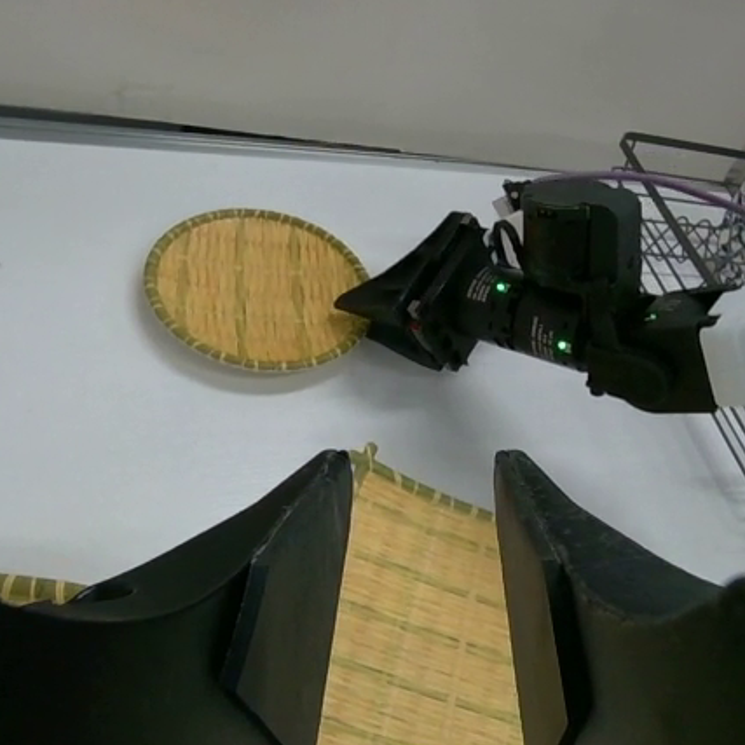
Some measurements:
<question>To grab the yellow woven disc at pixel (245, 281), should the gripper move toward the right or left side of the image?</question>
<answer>left</answer>
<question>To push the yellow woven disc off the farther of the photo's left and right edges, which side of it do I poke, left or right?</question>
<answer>left</answer>
